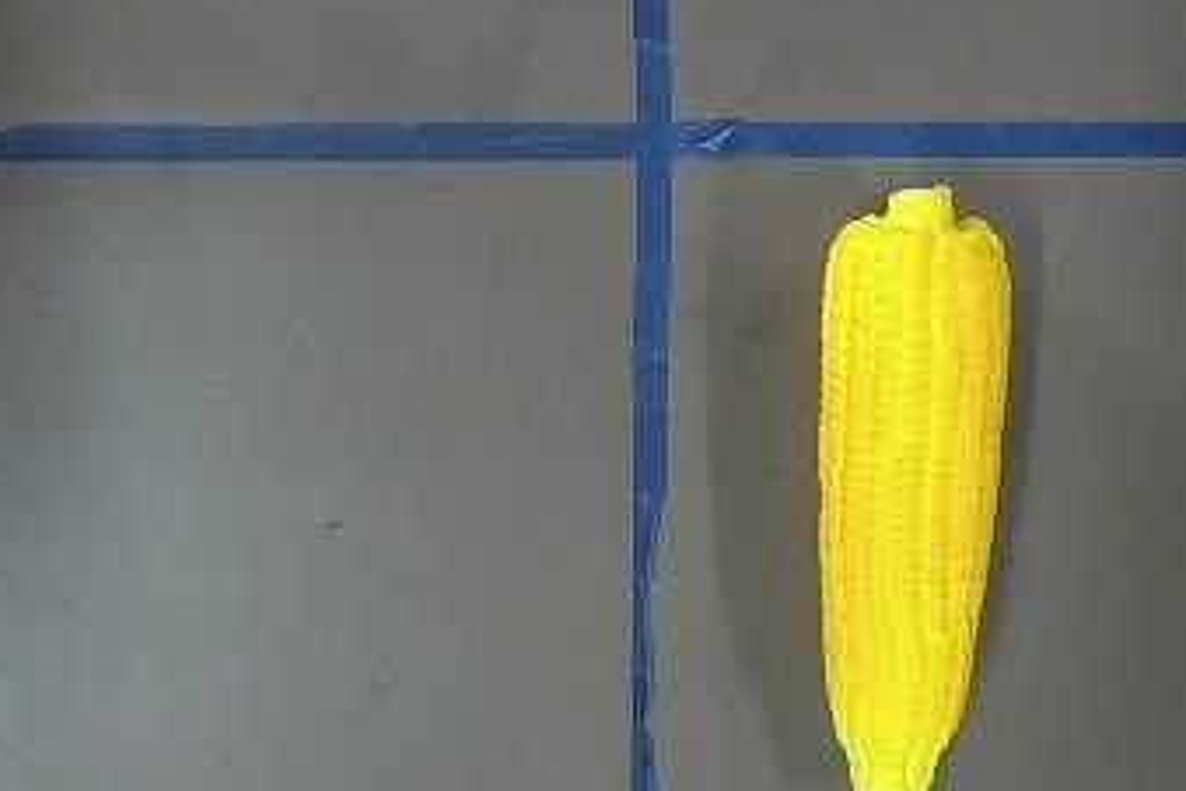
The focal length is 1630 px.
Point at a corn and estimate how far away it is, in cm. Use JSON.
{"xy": [918, 278], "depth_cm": 42.2}
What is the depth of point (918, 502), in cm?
43.4
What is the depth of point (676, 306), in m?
0.46
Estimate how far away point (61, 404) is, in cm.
45.6
